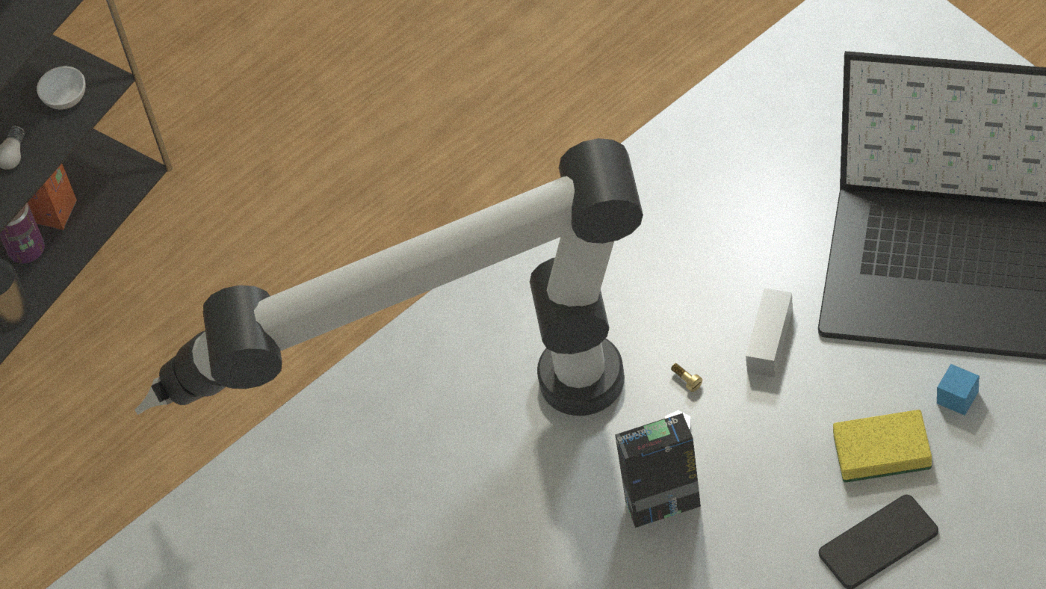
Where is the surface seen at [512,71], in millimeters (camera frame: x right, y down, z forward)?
(-18, -398, 5157)

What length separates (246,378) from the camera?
3458mm

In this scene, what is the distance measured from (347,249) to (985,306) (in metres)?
1.513

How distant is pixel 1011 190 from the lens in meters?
3.841

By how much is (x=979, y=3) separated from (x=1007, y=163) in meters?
1.368

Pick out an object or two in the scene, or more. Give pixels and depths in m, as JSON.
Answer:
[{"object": "laptop", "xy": [940, 207], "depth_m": 3.864}, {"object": "phone", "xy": [878, 541], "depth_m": 3.599}]

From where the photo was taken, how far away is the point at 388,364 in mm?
3834

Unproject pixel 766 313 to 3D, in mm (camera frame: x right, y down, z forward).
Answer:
(318, 25, 3767)

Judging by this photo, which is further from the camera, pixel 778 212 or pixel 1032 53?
pixel 1032 53

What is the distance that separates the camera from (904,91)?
12.413ft

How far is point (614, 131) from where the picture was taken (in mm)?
5058

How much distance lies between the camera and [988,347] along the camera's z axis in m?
3.734

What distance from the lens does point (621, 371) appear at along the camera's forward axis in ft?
12.305

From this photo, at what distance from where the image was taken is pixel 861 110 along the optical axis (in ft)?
12.517

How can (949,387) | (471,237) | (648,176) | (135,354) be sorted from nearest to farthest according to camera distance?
(471,237) → (949,387) → (648,176) → (135,354)

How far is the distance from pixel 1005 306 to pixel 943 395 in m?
0.168

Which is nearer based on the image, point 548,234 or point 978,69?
point 548,234

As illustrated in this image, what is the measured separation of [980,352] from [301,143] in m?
1.726
